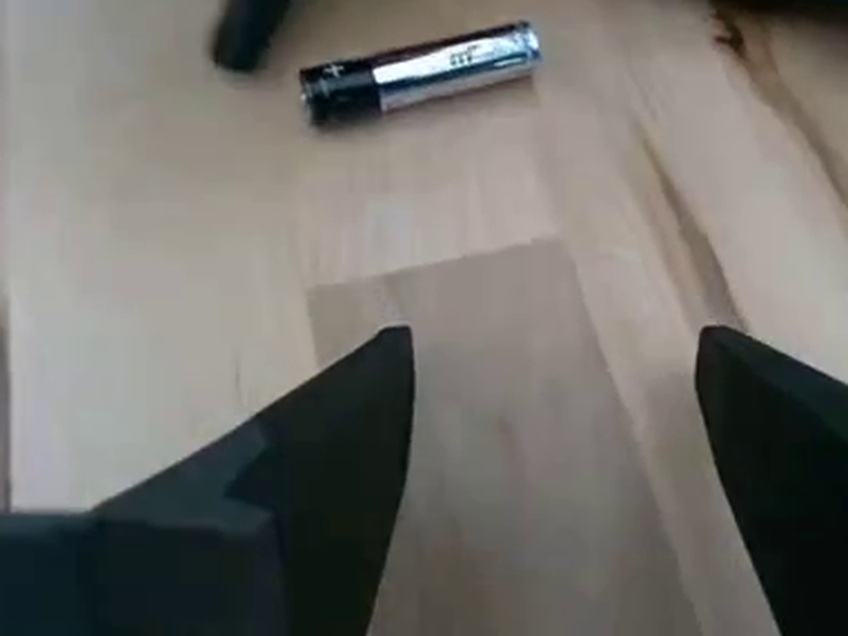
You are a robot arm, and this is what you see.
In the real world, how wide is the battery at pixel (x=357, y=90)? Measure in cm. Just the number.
1.0
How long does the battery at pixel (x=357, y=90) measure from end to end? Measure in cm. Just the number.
4.6
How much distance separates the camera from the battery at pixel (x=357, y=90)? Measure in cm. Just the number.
13.3
